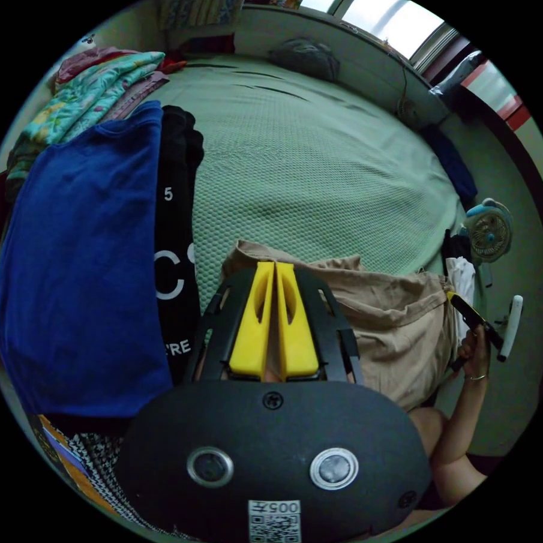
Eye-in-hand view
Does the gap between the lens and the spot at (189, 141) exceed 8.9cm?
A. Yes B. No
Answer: A. Yes
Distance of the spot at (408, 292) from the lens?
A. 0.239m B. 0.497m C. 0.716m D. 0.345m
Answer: D. 0.345m
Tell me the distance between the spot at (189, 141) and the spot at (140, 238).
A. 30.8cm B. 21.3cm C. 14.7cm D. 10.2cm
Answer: C. 14.7cm
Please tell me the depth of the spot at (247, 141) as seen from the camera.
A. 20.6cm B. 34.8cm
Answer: B. 34.8cm
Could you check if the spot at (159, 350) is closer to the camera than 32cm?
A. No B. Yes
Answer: B. Yes
